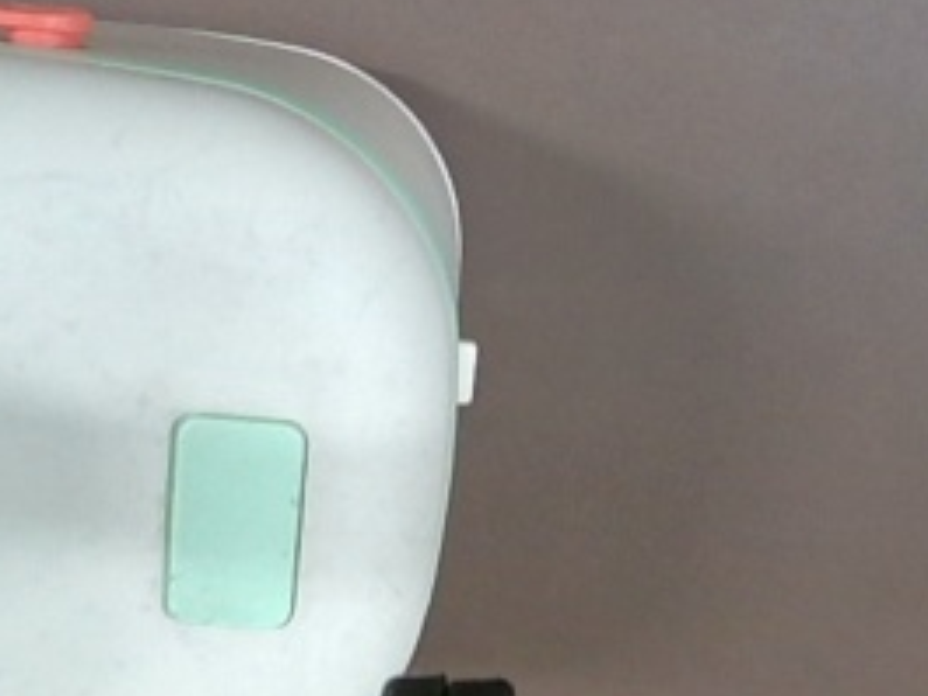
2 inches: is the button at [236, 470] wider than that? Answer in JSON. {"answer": false}
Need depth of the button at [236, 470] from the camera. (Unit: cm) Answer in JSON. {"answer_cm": 25.7}
